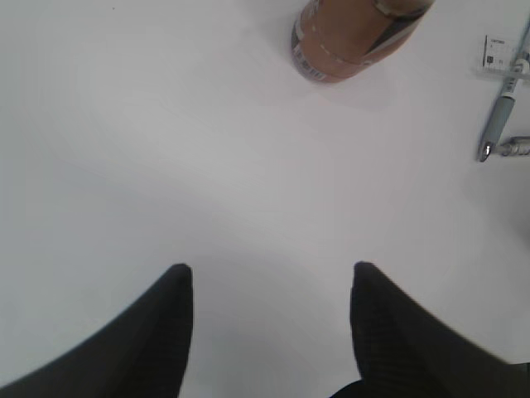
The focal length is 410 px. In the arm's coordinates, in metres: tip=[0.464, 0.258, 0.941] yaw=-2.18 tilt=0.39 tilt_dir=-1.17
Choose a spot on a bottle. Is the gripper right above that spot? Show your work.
Bottle: pixel (341, 36)
Where the gripper would land: (216, 219)
Error right in the picture ≈ 0.061 m
Error up in the picture ≈ 0.111 m
Picture right, in the arm's axes = (cos(yaw), sin(yaw)) = (cos(-2.18), sin(-2.18)) = (-0.572, -0.820)
Picture up, in the arm's axes = (-sin(yaw), cos(yaw)) = (0.820, -0.572)
Move = error right × picture right + error up × picture up = 0.061 × (-0.572, -0.820) + 0.111 × (0.820, -0.572) = (0.056, -0.114) m
Goal = tip + move = (0.464, 0.258) + (0.056, -0.114) = (0.520, 0.144) m
Length of the move = √(0.056² + (-0.114)²) = 0.127 m
Lined up (within 0.02 m)? 0.127 ≥ 0.02, so no
